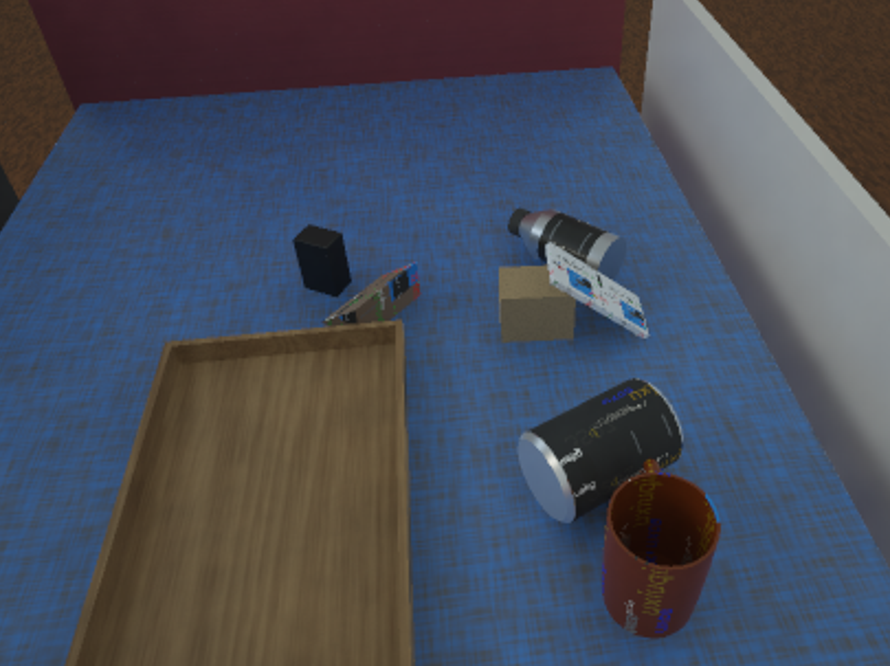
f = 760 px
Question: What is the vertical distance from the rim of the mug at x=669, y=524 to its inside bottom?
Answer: 9 cm

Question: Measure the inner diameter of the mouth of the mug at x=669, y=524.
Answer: 7 cm

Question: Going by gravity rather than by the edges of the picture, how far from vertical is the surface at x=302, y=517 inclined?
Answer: 90 deg

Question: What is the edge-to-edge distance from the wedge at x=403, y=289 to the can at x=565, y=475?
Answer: 21 cm

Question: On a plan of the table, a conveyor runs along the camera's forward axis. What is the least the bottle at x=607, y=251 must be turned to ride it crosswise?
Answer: 42 deg

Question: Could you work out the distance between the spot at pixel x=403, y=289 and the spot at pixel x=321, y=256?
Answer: 9 cm

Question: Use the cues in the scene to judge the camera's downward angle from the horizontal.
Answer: 43 deg

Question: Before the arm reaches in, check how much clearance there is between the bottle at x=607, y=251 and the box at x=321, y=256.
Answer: 17 cm

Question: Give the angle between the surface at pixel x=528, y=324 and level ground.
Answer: 90 deg

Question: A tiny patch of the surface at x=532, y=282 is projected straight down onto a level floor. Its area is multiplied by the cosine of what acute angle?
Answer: 0 deg

